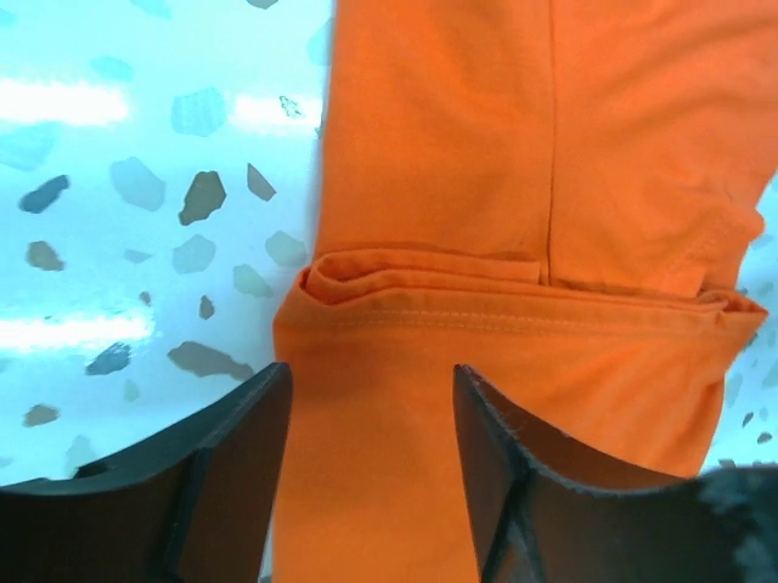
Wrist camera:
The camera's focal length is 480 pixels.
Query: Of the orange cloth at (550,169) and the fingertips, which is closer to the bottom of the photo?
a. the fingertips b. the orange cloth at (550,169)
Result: a. the fingertips
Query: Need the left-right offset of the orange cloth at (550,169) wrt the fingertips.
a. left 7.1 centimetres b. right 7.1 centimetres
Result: b. right 7.1 centimetres
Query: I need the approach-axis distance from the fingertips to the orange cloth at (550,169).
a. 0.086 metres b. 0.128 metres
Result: a. 0.086 metres
